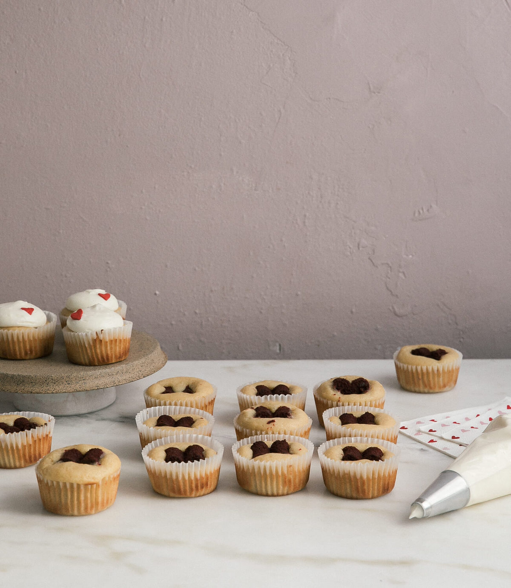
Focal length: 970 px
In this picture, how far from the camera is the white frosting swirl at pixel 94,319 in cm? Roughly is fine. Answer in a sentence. Measured from the camera, the white frosting swirl at pixel 94,319 is 96 cm away.
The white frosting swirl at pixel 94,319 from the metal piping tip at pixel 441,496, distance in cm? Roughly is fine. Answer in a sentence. The segment joining the white frosting swirl at pixel 94,319 and the metal piping tip at pixel 441,496 has a length of 39 cm.
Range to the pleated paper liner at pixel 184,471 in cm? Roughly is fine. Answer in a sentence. From where the picture was taken, the pleated paper liner at pixel 184,471 is about 81 cm away.
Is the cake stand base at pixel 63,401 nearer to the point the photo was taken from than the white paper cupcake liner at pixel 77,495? No.
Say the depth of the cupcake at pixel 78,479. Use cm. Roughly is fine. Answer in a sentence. From where the picture was taken, the cupcake at pixel 78,479 is about 78 cm away.
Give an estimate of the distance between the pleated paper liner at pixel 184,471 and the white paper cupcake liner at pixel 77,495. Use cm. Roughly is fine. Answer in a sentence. The distance from the pleated paper liner at pixel 184,471 to the white paper cupcake liner at pixel 77,495 is 9 cm.
